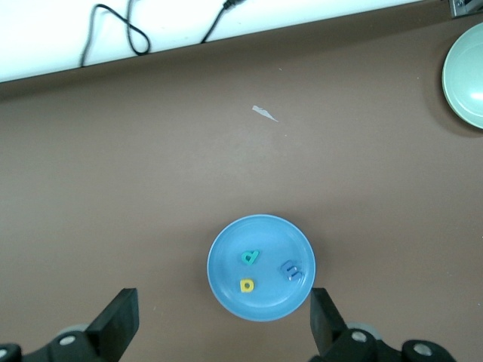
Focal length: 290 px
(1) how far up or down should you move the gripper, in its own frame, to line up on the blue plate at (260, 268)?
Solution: 5.1 in down
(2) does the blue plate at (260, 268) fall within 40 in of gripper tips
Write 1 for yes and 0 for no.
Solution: 1
